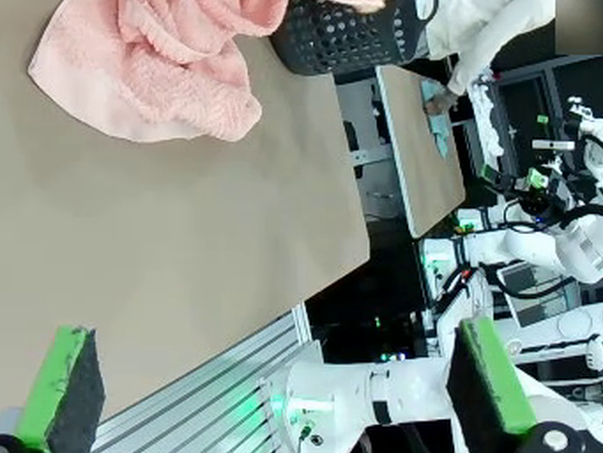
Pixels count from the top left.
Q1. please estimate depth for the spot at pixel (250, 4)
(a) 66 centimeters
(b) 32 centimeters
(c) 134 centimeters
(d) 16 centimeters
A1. a

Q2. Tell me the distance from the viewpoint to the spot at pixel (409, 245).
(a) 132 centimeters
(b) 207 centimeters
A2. b

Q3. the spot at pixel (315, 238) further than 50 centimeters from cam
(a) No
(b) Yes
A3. b

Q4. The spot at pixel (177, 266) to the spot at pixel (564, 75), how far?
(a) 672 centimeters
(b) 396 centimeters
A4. b

